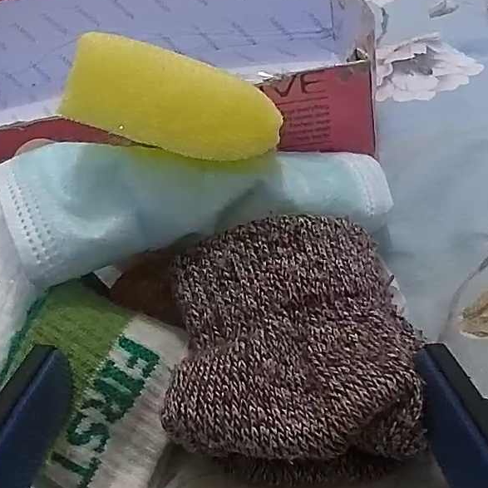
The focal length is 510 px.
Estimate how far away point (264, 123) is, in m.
0.128
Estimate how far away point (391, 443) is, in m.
0.104
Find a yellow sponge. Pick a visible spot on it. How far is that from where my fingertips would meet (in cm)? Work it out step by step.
Where the fingertips would meet: at (245, 355), depth ≈ 12.9 cm
Yellow sponge: at (141, 91), depth ≈ 12.4 cm
Ahead = object depth − fingertip depth = 12.4 − 12.9 = -0.5 cm
Right of the fingertips ≈ -2.6 cm
Down from the fingertips ≈ -6.7 cm
Distance = √(ahead² + right² + down²) = √((-0.5)² + (-2.6)² + (-6.7)²) = 7.2 cm
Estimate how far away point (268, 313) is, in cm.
12.4
